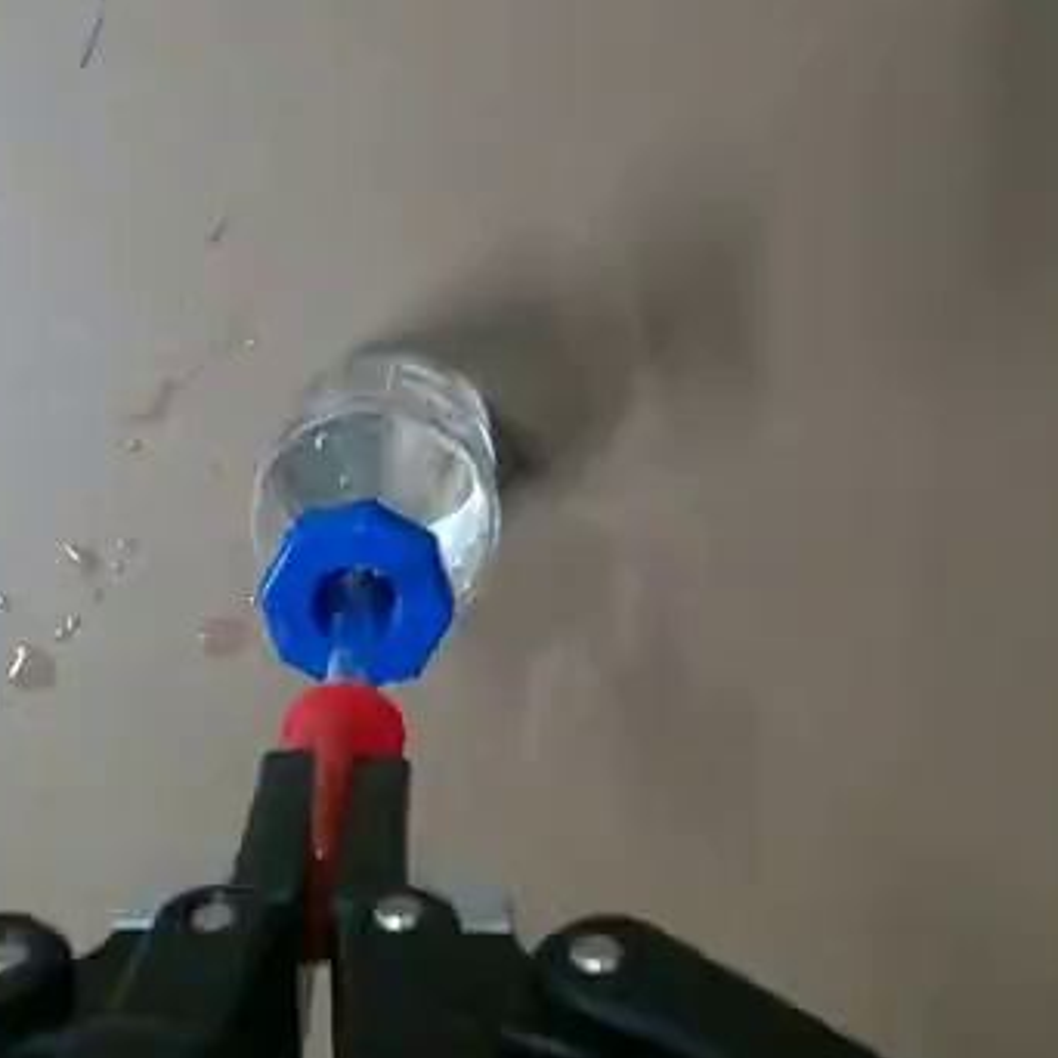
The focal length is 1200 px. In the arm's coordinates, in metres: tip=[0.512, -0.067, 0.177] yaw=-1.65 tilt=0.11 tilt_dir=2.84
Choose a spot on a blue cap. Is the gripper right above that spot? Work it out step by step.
Blue cap: pixel (348, 592)
Spot straight below the gripper: (371, 598)
Offset right in the image ≈ -0.004 m
Offset up in the image ≈ 0.000 m
Image right, in the arm's axes = (cos(yaw), sin(yaw)) = (cos(-1.65), sin(-1.65)) = (-0.079, -0.997)
Image up, in the arm's axes = (-sin(yaw), cos(yaw)) = (0.997, -0.079)
Move = offset right · image right + offset up · image up = -0.004 · (-0.079, -0.997) + 0.000 · (0.997, -0.079) = (0.000, 0.004) m
Target = tip + move = (0.512, -0.067) + (0.000, 0.004) = (0.512, -0.063) m
Length of the move = √(0.000² + 0.004²) = 0.004 m
Lined up (within 0.02 m)? 0.004 < 0.02, so yes
